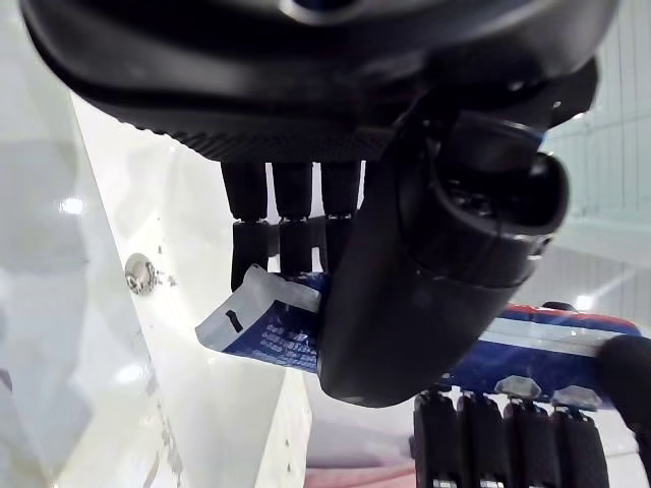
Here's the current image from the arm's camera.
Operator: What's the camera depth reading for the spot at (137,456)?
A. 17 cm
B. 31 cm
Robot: A
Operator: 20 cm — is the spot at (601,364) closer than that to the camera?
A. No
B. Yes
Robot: B
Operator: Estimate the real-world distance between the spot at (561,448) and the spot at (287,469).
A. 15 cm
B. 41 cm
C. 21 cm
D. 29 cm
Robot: B
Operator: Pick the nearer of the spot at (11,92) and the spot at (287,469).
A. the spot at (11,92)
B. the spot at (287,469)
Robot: A
